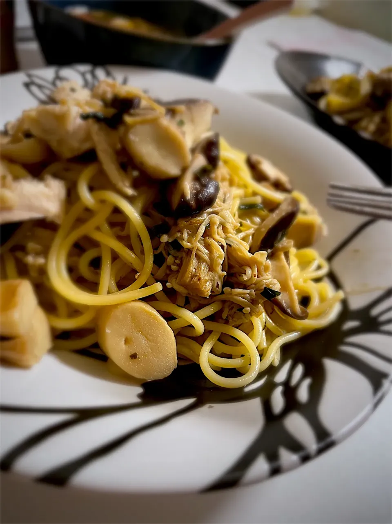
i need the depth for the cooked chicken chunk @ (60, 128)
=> Roughly 19.5cm from the viewpoint.
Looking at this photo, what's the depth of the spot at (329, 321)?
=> It's roughly 21.9cm from the lens.
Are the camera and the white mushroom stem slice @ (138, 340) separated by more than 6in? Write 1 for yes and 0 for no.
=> 1
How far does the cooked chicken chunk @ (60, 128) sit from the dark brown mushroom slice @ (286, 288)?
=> Around 9.9cm.
